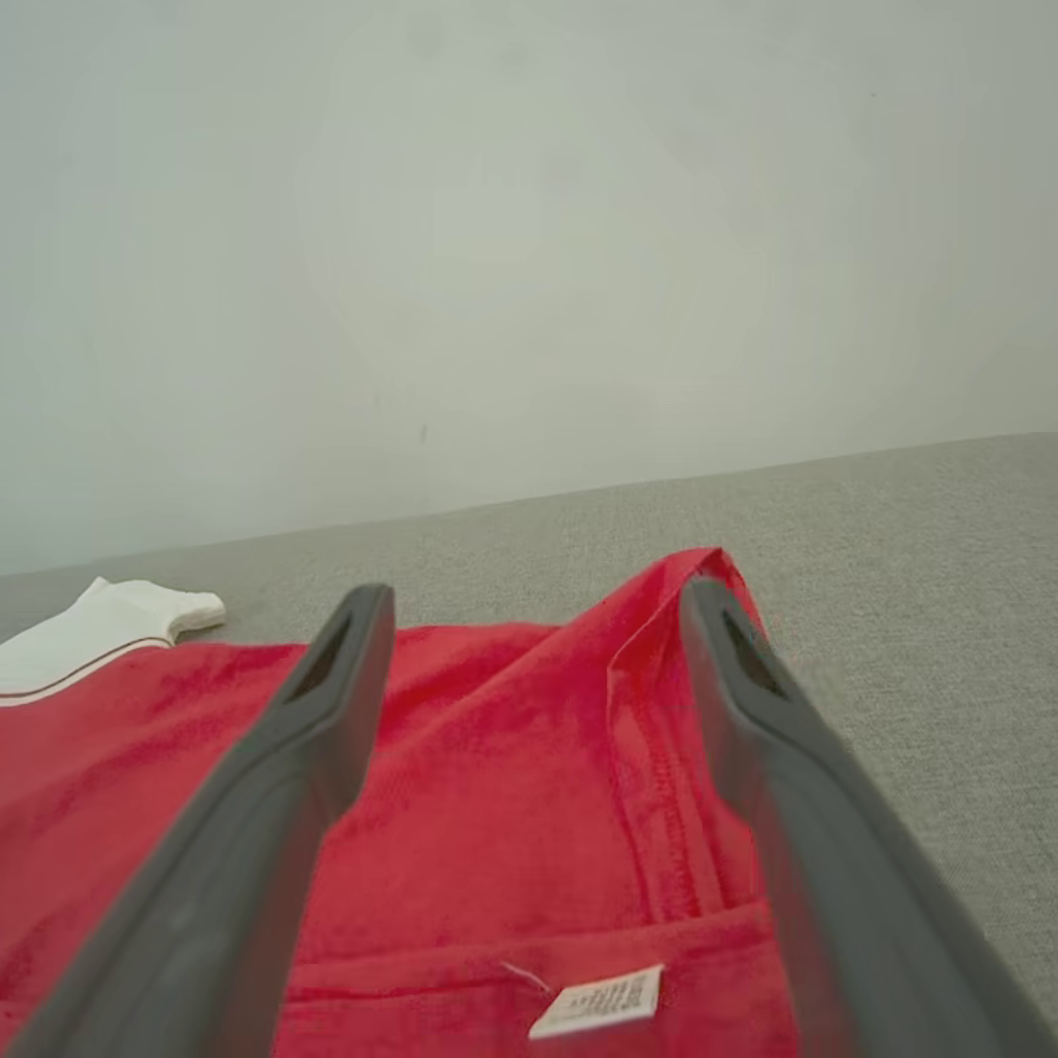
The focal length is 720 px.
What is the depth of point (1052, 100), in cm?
49.1
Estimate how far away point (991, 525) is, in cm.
34.6
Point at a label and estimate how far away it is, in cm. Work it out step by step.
Position in the image: (610, 1001)
Edge pixels: (539, 1019), (658, 989)
Size in pixels = sqrt((658 - 539)**2 + (1019 - 989)**2) = 123 px
True size ~ 2.8 cm
Depth = focal length * true size / size in pixels = 720 * 2.8 / 123 = 16.4 cm
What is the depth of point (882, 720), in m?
0.243
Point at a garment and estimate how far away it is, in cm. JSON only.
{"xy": [538, 864], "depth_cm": 21.3}
